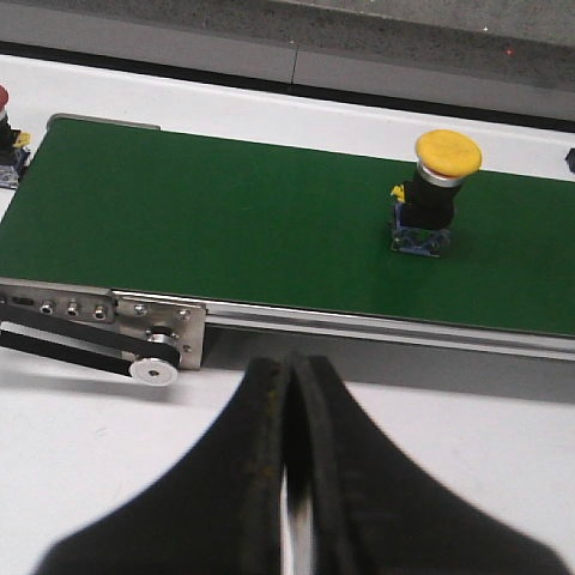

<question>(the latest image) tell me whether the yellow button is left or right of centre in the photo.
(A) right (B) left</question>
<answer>A</answer>
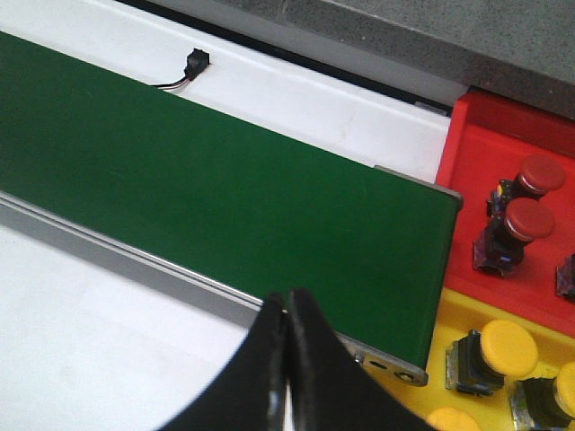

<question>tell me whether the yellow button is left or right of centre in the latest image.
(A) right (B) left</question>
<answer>A</answer>
